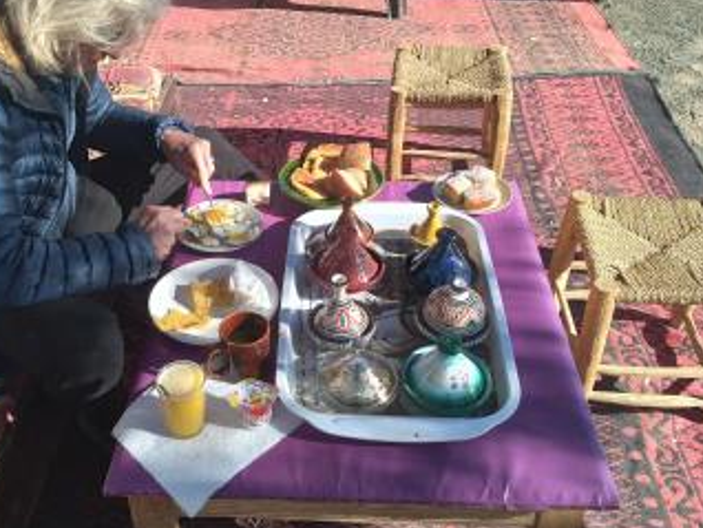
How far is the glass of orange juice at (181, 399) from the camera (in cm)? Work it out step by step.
Edges: (181, 360), (181, 439)
True size ≈ 18.7 cm
Apparent size = 439 − 360 = 79 px
Focal length ≈ 780 px
Distance from the camera = focal length × true size ÷ apparent size = 780 × 18.7 ÷ 79 = 184.6 cm
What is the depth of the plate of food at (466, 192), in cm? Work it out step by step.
Edges: (438, 200), (507, 182)
True size ≈ 23.8 cm
Apparent size = √((507 − 438)² + (200 − 182)²) = 71 px
Distance from the camera = focal length × true size ÷ apparent size = 780 × 23.8 ÷ 71 = 261.5 cm
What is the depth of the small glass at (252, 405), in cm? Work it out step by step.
Edges: (227, 398), (276, 398)
True size ≈ 12.0 cm
Apparent size = 276 − 227 = 49 px
Distance from the camera = focal length × true size ÷ apparent size = 780 × 12.0 ÷ 49 = 191.0 cm
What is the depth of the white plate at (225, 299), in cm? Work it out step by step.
Edges: (154, 326), (270, 274)
True size ≈ 37.1 cm
Apparent size = √((270 − 154)² + (326 − 274)²) = 127 px
Distance from the camera = focal length × true size ÷ apparent size = 780 × 37.1 ÷ 127 = 227.9 cm
